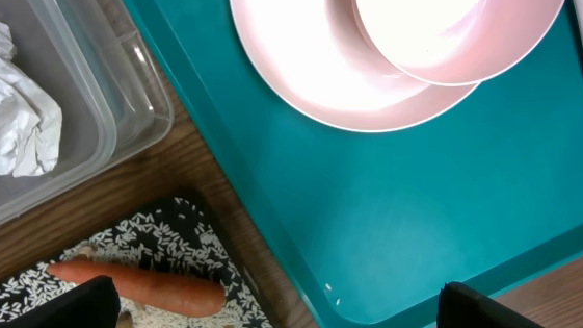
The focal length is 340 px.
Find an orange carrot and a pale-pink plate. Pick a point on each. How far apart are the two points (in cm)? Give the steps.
Orange carrot: at (189, 297), depth ≈ 24.5 cm
Pale-pink plate: at (335, 79), depth ≈ 23.2 cm
Difference in the image plane ≈ 18.6 cm
Depth difference = 24.5 − 23.2 = 1.3 cm
Distance = √(difference in the image plane² + depth difference²) = √(18.6² + 1.3²) = 18.6 cm
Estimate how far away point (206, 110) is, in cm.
23.4
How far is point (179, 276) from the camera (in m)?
0.26
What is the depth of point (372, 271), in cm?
27.6
